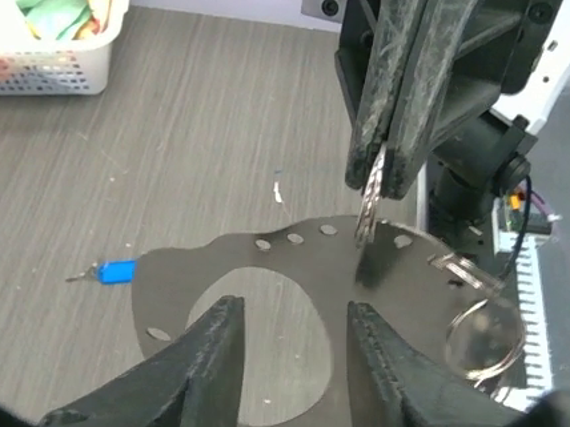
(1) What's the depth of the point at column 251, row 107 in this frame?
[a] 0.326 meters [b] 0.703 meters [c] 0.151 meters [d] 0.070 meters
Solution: b
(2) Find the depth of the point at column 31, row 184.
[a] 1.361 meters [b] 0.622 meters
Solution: b
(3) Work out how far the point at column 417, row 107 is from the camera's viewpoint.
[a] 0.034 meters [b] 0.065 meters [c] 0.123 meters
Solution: c
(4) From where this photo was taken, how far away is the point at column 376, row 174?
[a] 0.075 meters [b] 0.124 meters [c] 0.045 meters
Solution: b
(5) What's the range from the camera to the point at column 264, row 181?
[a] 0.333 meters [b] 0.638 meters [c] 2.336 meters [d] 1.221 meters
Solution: b
